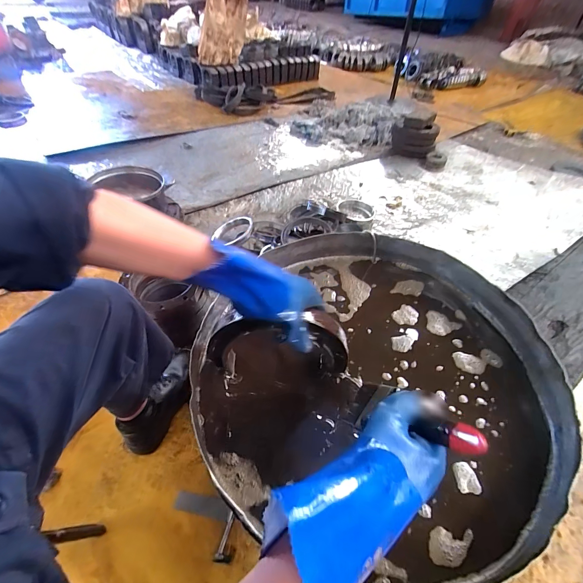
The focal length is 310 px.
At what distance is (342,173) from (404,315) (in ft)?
3.726

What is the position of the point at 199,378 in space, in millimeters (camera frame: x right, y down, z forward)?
(-152, 143, 507)

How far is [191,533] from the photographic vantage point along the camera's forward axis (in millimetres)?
650

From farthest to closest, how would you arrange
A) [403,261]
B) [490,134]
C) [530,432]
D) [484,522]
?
[490,134] → [403,261] → [530,432] → [484,522]

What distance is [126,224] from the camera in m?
0.325

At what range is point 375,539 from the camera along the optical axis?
232 mm

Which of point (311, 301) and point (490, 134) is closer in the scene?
point (311, 301)

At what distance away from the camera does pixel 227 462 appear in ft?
1.403

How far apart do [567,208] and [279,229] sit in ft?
4.199

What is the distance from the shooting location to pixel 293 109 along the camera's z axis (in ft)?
7.458

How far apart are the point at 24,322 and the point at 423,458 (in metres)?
0.490

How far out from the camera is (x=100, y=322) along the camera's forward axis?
0.423 m

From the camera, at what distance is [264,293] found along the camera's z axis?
36.8 centimetres

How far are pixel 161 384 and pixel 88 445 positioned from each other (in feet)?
0.731

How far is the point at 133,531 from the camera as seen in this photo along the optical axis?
0.645 metres

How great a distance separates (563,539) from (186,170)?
1996mm

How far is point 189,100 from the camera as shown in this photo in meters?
2.400

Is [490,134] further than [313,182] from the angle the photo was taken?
Yes

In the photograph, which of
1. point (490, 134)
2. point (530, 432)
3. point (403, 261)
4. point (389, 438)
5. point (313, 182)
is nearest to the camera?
point (389, 438)

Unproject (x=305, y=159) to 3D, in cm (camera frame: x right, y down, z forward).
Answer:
(8.0, -75.0, 175.1)

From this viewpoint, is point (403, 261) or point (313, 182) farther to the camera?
point (313, 182)

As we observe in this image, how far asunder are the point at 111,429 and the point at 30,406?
18.55 inches

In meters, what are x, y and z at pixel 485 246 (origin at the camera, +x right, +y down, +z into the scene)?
(0.792, -0.185, 1.260)
